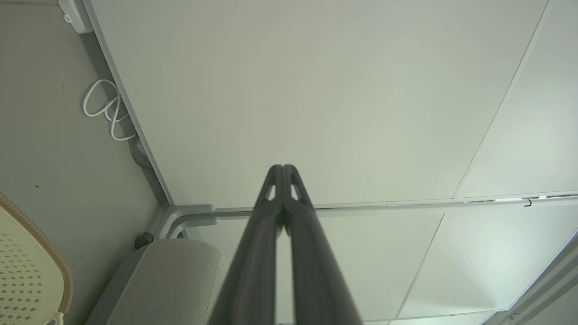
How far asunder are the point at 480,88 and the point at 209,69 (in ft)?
2.678

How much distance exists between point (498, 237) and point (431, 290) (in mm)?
498

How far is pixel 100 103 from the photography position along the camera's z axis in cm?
64.2

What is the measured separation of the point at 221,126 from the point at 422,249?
1081 mm

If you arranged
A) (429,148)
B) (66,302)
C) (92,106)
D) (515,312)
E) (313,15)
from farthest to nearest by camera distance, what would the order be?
(515,312) → (429,148) → (92,106) → (313,15) → (66,302)

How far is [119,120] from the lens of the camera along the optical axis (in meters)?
0.714

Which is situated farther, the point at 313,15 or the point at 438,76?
the point at 438,76

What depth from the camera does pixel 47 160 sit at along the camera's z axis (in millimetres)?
481

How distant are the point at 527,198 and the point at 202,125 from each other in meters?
1.339

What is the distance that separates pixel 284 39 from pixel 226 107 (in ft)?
0.855

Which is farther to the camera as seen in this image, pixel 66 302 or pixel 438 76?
pixel 438 76

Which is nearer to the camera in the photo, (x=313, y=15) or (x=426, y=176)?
(x=313, y=15)

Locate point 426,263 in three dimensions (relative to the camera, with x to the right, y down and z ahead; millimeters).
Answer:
(706, 559, 1107)

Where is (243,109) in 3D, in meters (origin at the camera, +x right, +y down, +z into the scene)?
(-0.141, -0.143, 0.690)

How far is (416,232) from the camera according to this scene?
982 millimetres

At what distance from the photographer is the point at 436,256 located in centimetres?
107.2

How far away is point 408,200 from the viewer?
35.96 inches

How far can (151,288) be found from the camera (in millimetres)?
547

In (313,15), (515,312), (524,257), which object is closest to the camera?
(313,15)

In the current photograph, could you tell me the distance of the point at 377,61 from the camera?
0.619 meters

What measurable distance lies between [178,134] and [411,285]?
4.713ft

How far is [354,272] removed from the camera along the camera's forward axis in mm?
1152

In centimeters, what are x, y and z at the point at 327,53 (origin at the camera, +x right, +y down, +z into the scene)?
(10.7, -28.2, 60.8)
